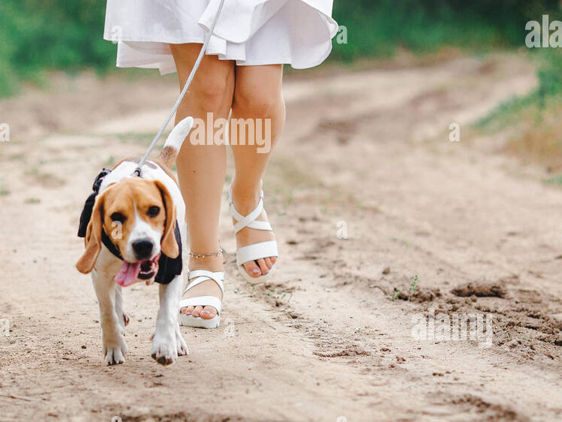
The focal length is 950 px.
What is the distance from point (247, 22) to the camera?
296 cm

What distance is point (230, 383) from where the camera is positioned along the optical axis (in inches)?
104

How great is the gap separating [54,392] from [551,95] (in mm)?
6268

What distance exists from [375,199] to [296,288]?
72.3 inches

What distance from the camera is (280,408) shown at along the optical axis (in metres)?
2.45

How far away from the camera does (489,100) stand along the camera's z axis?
385 inches

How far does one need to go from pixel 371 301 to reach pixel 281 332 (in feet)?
1.64

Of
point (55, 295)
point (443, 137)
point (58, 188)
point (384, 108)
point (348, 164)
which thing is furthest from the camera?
point (384, 108)

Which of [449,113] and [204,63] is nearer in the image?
[204,63]

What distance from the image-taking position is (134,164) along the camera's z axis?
2.77 m

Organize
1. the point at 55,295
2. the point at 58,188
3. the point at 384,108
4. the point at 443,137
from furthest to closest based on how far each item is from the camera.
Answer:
the point at 384,108, the point at 443,137, the point at 58,188, the point at 55,295

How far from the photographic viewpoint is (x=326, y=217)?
4842 mm

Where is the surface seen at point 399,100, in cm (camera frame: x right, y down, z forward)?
(122, -113, 981)

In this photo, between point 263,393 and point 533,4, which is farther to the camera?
point 533,4

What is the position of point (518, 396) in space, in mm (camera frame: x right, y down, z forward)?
(631, 492, 2584)

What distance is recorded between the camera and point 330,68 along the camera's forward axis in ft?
41.8

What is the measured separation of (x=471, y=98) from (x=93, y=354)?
758cm

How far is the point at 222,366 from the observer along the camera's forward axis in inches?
110

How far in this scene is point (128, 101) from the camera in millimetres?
9222

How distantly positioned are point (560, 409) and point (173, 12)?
5.33 ft

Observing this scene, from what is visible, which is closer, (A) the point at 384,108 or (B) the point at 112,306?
(B) the point at 112,306

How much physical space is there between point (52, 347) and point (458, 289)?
1565 mm

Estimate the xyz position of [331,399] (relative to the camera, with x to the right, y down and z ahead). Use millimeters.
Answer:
(131, 495, 2526)
